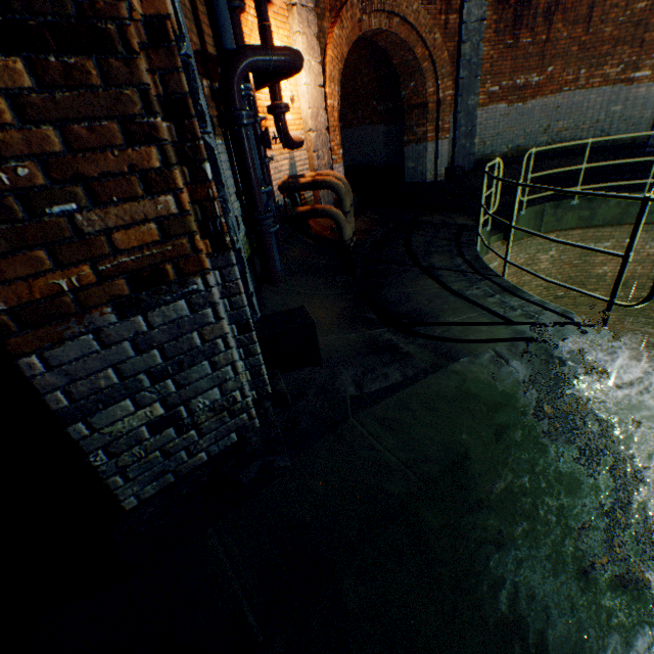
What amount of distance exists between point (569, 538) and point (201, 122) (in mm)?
3332

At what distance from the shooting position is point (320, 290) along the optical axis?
4.54 metres

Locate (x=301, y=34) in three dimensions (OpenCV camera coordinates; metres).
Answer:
(-0.45, -5.30, 5.92)

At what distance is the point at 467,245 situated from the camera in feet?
19.1

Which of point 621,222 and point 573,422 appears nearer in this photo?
point 573,422

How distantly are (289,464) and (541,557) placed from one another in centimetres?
157

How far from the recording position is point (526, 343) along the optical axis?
127 inches

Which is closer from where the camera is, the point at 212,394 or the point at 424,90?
the point at 212,394

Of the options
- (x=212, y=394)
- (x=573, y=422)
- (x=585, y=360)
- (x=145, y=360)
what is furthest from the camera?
(x=585, y=360)

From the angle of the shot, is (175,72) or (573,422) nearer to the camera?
(175,72)

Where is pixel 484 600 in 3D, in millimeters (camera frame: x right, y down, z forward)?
(827, 1433, 1714)

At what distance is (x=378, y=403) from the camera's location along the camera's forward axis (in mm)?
2756

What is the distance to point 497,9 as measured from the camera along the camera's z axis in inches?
337

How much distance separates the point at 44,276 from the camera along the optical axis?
124 centimetres

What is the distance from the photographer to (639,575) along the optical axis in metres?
1.72

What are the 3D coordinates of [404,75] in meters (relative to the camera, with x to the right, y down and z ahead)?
(2.16, -7.04, 9.14)

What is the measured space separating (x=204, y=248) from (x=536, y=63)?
1207 centimetres

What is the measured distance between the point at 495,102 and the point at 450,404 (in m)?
10.7

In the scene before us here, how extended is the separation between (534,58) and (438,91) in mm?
2929

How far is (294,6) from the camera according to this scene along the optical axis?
5.68 metres

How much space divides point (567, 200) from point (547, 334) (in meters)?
6.39

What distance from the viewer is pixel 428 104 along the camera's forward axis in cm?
919

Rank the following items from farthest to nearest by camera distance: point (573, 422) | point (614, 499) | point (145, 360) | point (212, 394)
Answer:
point (573, 422) → point (614, 499) → point (212, 394) → point (145, 360)
